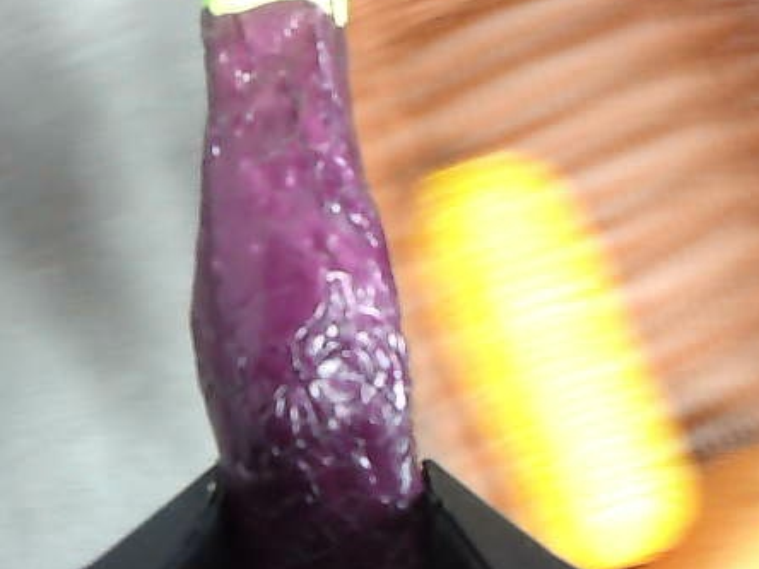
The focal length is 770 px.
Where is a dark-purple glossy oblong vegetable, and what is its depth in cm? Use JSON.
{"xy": [305, 298], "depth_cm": 10.4}
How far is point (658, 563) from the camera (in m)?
0.26
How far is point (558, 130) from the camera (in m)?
0.30
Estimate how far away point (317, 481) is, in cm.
10.6
